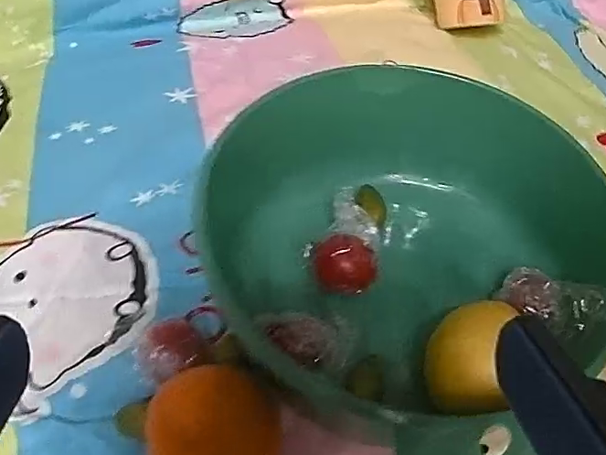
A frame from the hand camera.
In this image, the depth of the orange at column 213, row 431 is roughly 18.2 cm.
The estimated depth of the green bowl at column 483, row 183 from the camera is 32.0 cm.
The physical width of the fruit at column 345, row 265 comes out to 3.3 cm.
